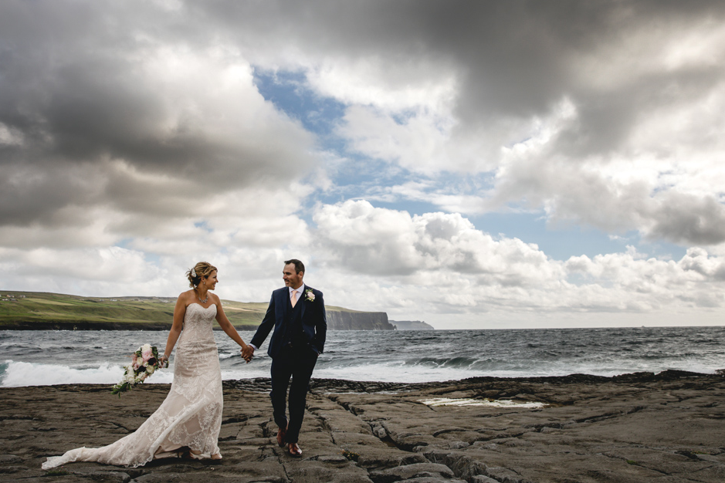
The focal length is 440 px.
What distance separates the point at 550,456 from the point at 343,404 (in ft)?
21.4

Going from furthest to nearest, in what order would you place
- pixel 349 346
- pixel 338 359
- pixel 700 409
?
pixel 349 346, pixel 338 359, pixel 700 409

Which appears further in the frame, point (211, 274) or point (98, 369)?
point (98, 369)

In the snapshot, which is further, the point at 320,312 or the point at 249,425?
the point at 249,425

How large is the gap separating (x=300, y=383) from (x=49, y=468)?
9.42 feet

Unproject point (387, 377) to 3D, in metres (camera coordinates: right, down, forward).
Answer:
(1.15, 6.84, 21.92)

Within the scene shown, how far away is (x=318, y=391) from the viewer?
1516cm

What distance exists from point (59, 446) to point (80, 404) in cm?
552

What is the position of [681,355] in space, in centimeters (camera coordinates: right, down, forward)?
(2377, 865, 3445)

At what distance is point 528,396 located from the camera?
12.4 meters

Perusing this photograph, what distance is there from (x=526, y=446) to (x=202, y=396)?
174 inches

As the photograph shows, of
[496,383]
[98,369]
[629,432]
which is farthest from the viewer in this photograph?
[98,369]

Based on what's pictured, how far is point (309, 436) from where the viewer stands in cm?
701

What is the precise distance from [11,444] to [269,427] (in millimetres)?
3732

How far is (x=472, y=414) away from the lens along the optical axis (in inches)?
359

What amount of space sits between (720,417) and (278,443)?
24.1 feet

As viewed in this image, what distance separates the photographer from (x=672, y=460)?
5.17 m

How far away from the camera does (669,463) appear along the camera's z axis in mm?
5048

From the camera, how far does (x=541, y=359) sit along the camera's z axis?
29.3 metres

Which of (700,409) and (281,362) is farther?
(700,409)

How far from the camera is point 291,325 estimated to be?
5.70 m

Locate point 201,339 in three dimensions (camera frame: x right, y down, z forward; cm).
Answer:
(-217, 133, 576)

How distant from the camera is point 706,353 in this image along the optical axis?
3653 cm
